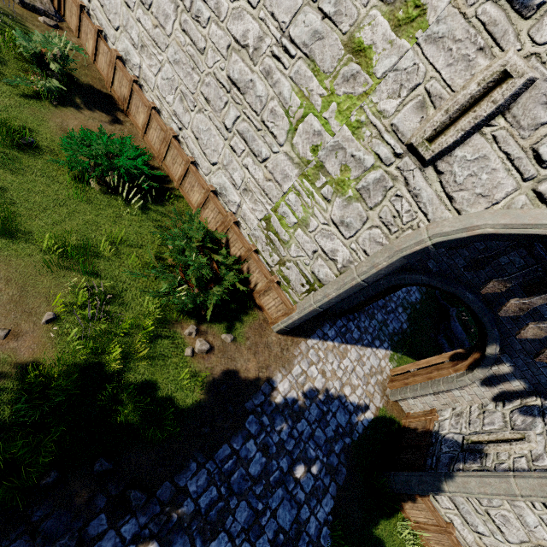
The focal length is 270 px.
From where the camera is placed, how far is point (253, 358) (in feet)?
22.6

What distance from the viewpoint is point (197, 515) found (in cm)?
473

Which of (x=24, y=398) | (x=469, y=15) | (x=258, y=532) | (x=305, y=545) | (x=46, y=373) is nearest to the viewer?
(x=469, y=15)

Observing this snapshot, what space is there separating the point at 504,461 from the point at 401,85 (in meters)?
7.74

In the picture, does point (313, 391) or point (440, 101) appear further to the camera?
point (313, 391)

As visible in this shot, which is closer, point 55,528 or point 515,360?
point 55,528

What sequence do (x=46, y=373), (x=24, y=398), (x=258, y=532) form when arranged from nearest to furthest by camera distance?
(x=24, y=398)
(x=46, y=373)
(x=258, y=532)

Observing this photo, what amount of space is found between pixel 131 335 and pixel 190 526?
347 cm

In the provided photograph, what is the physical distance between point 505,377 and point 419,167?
6.24m

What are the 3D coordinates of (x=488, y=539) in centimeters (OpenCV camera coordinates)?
(476, 589, 605)

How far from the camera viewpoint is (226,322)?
22.8 ft

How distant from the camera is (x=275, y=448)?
6.09 meters

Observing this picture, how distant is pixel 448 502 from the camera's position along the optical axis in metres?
6.37

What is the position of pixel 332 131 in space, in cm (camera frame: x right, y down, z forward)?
(112, -271, 521)

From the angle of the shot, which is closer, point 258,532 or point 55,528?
point 55,528

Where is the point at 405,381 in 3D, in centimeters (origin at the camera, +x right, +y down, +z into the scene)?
(429, 351, 889)

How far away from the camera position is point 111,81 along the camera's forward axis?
330 inches

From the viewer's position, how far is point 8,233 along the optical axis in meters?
5.18

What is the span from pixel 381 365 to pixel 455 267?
449 centimetres

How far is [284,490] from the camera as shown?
5.76 meters

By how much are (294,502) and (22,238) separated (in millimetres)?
7631

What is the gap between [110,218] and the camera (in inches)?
257

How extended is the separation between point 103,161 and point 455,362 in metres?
10.6
